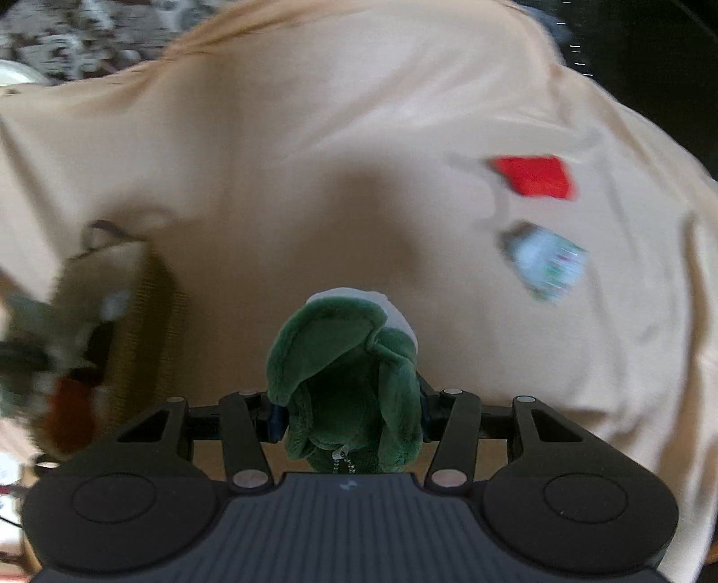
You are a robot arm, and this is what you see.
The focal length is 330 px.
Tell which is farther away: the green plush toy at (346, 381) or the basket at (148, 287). Farther: the basket
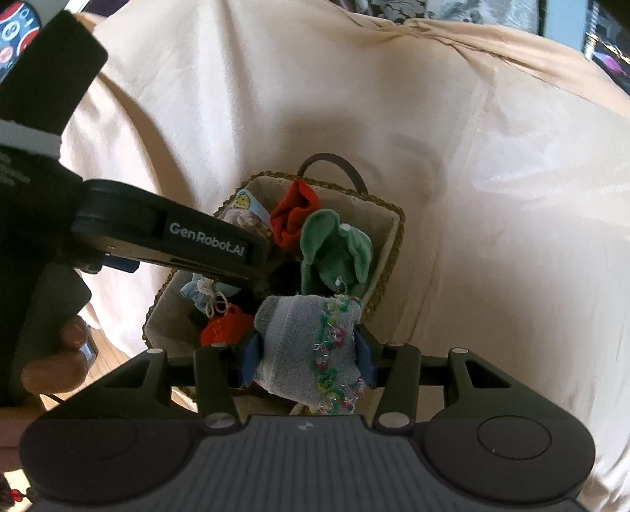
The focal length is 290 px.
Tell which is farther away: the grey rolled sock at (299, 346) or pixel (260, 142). Farther: pixel (260, 142)
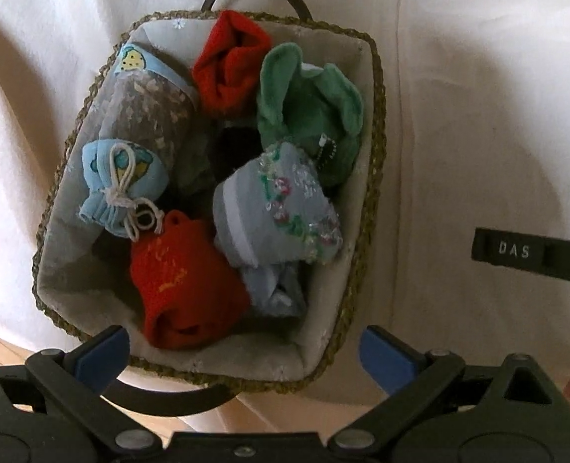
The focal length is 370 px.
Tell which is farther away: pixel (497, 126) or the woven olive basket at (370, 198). Farther: pixel (497, 126)
